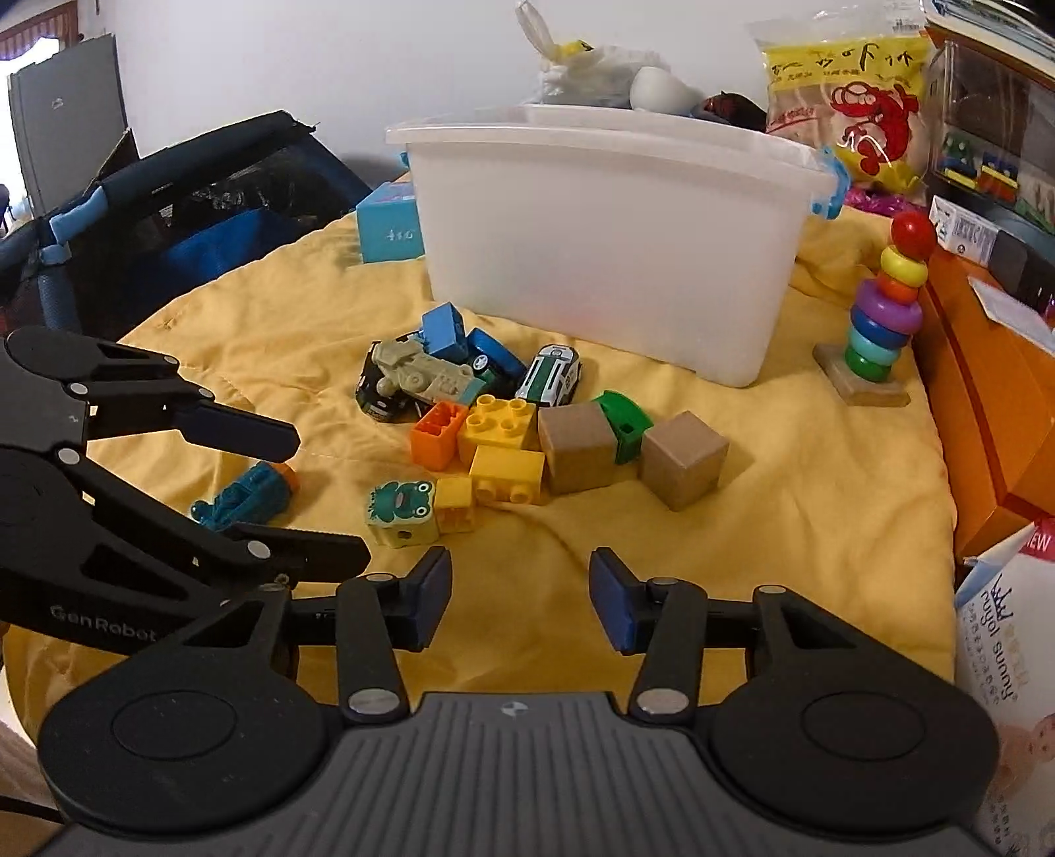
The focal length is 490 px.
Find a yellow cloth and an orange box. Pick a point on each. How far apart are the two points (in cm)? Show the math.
Yellow cloth: pixel (833, 504), depth ≈ 20.7 cm
Orange box: pixel (434, 436), depth ≈ 22.2 cm
Gap across the image ≈ 19.6 cm
Depth gap = 22.2 − 20.7 = 1.5 cm
Distance = √(gap across the image² + depth gap²) = √(19.6² + 1.5²) = 19.7 cm
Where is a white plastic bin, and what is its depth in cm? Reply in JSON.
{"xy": [646, 233], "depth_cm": 24.4}
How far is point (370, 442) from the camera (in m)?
0.252
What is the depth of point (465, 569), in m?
0.196
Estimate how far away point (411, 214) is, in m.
0.404
